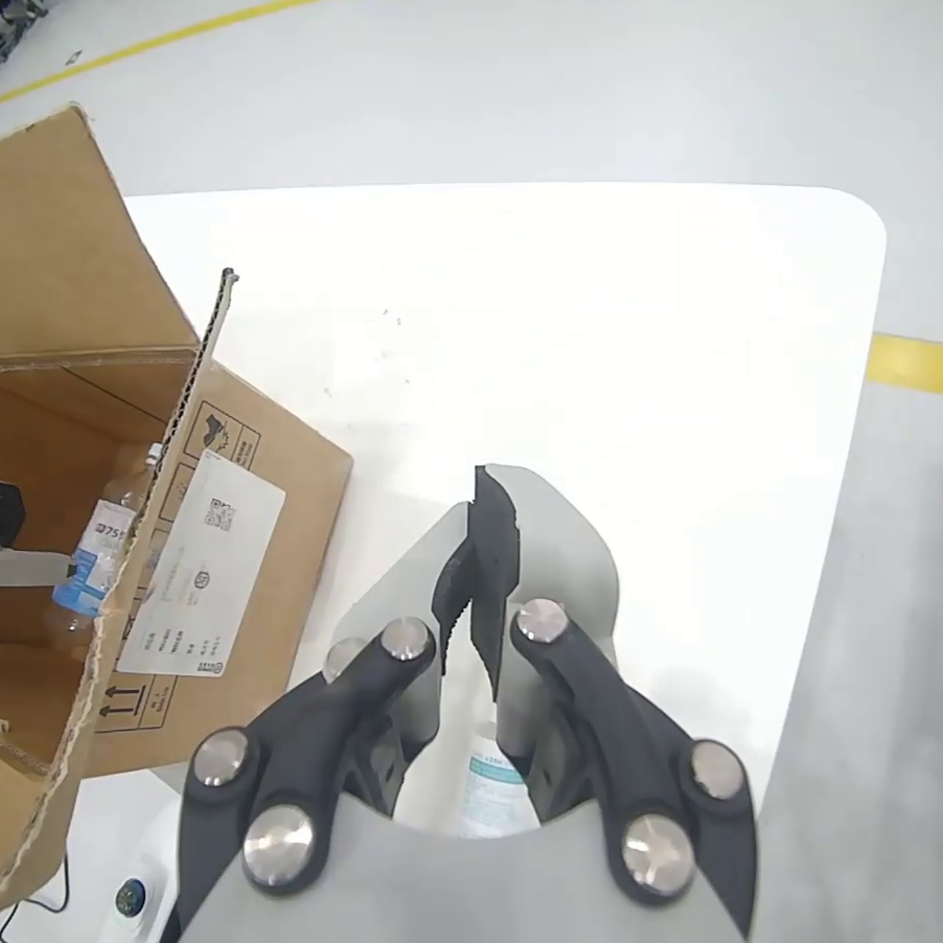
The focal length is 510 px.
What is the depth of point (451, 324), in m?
0.433
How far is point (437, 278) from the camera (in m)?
0.454
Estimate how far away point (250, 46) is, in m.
1.942
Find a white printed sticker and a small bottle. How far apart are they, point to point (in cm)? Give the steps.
White printed sticker: at (203, 580), depth ≈ 29.6 cm
Small bottle: at (96, 560), depth ≈ 40.9 cm
Offset in the image plane ≈ 15.3 cm
Depth offset = 40.9 - 29.6 = 11.3 cm
Total distance = √(offset in the image plane² + depth offset²) = √(15.3² + 11.3²) = 19.0 cm
